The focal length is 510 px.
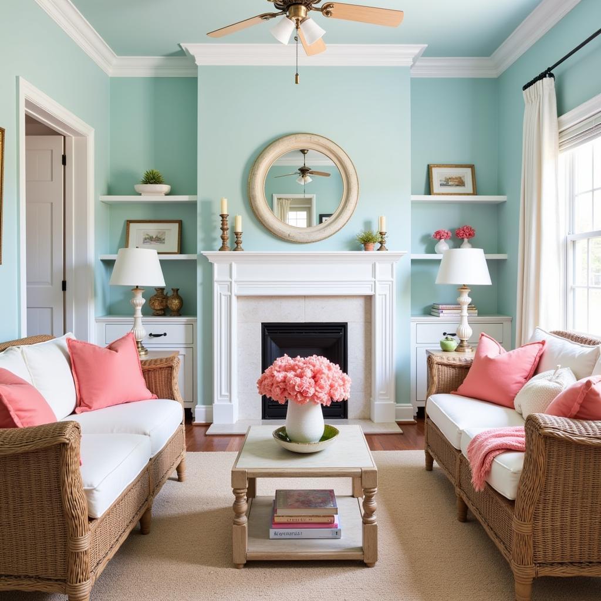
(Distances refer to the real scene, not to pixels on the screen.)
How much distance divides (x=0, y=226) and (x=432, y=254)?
126 inches

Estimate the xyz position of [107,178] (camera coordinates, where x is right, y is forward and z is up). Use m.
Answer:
(-1.68, 4.47, 1.06)

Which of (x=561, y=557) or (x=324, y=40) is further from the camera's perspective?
(x=324, y=40)

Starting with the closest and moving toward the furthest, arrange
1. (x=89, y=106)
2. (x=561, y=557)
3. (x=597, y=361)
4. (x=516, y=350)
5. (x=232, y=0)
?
(x=561, y=557)
(x=597, y=361)
(x=516, y=350)
(x=232, y=0)
(x=89, y=106)

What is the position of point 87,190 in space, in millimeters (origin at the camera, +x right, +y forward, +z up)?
(-1712, 4117, 883)

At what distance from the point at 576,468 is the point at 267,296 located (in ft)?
9.14

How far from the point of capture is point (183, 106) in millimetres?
4488

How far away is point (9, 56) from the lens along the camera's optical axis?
2.87 m

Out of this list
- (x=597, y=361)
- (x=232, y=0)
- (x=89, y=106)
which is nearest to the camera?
(x=597, y=361)

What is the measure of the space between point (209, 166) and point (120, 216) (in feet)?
3.24

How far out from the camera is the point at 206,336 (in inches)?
167

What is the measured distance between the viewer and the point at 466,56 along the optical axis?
4.34m

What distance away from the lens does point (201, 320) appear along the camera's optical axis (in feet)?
13.9

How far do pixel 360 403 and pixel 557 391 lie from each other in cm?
211

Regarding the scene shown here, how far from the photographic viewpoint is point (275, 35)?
259 cm

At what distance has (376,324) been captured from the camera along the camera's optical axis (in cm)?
419

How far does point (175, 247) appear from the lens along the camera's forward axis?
448cm

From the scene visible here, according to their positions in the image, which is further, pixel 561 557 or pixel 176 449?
pixel 176 449

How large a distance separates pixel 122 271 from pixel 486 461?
273cm

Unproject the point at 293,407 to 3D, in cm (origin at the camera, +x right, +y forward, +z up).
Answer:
(-3, 221, -46)

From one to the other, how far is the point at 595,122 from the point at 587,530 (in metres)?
2.38

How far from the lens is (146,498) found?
237 centimetres
